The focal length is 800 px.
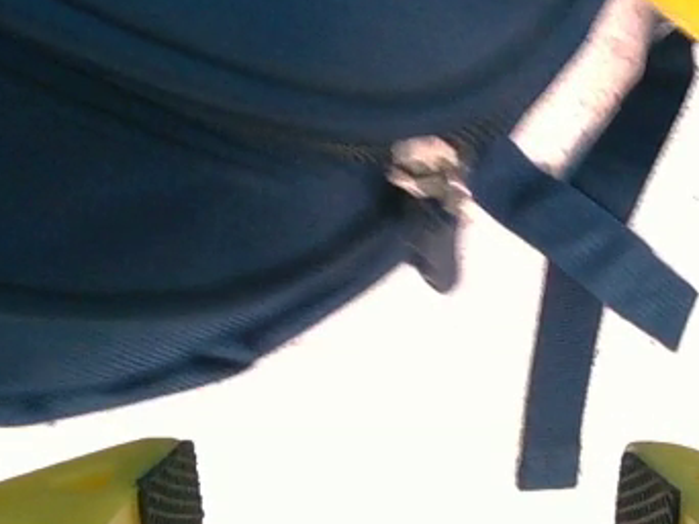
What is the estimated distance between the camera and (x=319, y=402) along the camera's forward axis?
23.2 centimetres

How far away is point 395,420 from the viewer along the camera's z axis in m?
0.24

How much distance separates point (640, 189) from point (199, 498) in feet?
0.71

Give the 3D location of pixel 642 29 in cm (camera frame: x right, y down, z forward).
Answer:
(10.4, -8.2, 27.1)

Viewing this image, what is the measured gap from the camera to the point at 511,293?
25.7 centimetres

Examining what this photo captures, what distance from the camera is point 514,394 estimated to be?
262 mm

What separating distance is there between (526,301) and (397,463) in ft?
0.22

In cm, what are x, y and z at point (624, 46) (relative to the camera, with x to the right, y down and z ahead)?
(9.6, -7.5, 26.8)

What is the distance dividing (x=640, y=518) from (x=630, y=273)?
7.94 inches

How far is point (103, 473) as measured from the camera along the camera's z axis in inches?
3.33

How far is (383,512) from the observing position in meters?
0.24

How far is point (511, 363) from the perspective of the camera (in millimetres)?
260

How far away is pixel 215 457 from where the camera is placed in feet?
0.72

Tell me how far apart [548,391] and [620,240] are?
57mm

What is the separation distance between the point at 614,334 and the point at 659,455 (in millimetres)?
204

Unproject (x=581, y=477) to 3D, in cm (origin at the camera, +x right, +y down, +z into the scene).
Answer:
(8.0, 7.4, 27.8)

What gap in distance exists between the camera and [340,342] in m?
0.23
